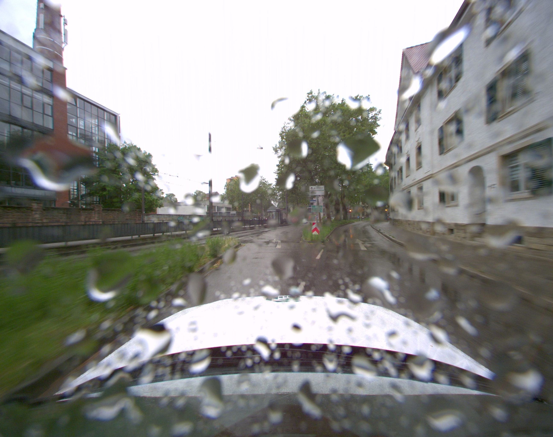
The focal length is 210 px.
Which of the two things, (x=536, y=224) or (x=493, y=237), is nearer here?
(x=536, y=224)

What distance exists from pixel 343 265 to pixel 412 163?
36.6ft

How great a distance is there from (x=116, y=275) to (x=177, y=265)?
3.94 ft

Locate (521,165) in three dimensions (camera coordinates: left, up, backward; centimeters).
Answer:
(-804, 172, -689)

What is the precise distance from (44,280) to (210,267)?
3.49 metres

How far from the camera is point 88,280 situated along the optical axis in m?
4.14

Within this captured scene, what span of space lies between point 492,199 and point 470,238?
2.31 metres

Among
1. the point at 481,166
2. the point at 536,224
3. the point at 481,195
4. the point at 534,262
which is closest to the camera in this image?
the point at 534,262

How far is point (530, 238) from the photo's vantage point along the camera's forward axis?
6345mm

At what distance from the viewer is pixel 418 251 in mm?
8527

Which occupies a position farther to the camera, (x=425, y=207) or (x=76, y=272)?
(x=425, y=207)

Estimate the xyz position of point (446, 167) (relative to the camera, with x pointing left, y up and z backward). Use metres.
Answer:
(-9.07, 2.68, -11.27)

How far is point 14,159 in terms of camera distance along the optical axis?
18.6 meters

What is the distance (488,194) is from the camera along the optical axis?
8.20 m

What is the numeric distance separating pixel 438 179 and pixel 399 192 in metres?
11.5

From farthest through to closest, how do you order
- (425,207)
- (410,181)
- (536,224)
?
(410,181) > (425,207) > (536,224)

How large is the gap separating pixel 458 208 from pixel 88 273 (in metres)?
14.2

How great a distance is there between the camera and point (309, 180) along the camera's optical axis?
2266 centimetres

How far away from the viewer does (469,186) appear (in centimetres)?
956

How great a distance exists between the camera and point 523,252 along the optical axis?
6.63 m

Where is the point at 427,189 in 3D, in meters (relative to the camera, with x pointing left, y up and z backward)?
(-9.96, 1.85, -14.03)

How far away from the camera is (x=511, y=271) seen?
4.85 metres

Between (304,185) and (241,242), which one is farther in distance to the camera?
(304,185)
